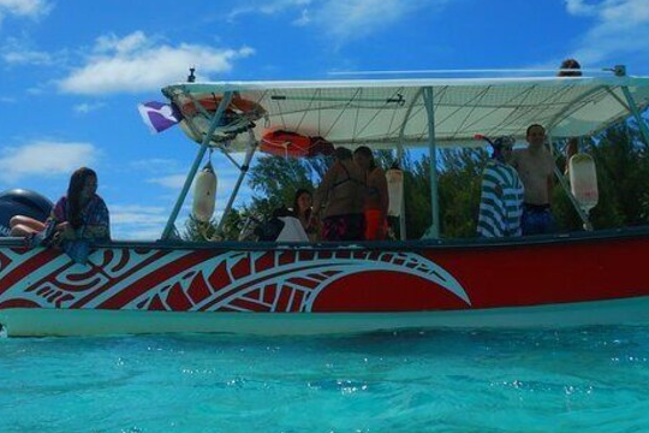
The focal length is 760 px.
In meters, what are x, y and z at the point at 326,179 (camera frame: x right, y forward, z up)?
(0.02, 7.05, 0.34)

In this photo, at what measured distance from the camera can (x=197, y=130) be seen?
782 cm

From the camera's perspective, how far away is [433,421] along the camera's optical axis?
119 inches

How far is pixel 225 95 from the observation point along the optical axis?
6898 millimetres

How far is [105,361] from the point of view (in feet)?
17.3

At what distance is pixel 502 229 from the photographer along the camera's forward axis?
6527 mm

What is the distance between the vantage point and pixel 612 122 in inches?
314

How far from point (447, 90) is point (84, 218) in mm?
3554

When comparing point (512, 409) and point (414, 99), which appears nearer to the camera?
point (512, 409)

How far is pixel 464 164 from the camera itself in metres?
17.8

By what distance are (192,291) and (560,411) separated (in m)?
4.15

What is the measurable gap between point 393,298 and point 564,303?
1.40 m

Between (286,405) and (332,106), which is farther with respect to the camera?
(332,106)

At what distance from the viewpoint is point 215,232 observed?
8598mm

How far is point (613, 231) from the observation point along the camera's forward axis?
5.96 meters

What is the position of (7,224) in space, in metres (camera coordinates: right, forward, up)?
(-3.18, 7.81, -0.08)

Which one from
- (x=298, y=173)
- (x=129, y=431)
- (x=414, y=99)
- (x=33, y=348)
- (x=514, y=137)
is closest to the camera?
(x=129, y=431)

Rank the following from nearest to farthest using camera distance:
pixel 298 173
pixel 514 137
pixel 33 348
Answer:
pixel 33 348
pixel 514 137
pixel 298 173

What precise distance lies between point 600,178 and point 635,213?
105cm

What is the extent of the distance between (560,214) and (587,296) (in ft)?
28.5

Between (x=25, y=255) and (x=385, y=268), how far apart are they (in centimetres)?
332

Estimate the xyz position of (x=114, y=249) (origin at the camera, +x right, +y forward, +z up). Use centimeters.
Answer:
(-185, 683, -29)
